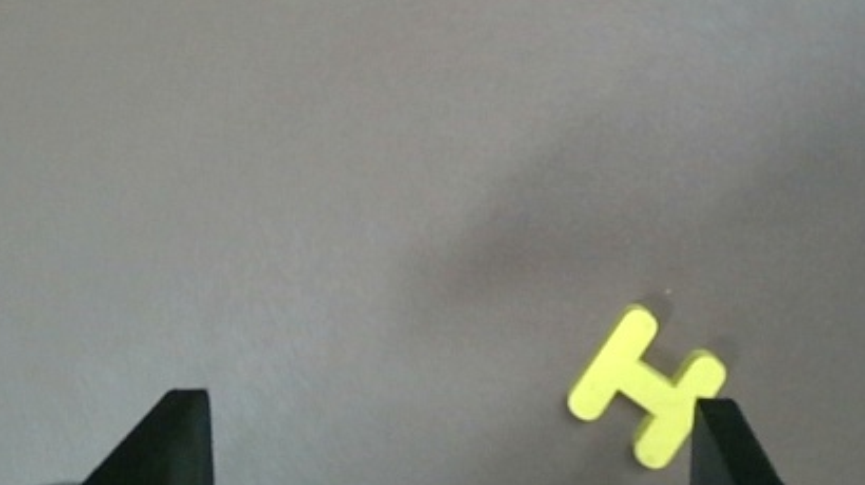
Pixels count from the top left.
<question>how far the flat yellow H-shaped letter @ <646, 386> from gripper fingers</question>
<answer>6.1 centimetres</answer>
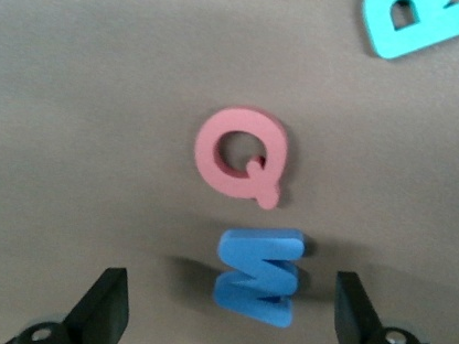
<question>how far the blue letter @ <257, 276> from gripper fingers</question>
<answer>1.5 centimetres</answer>
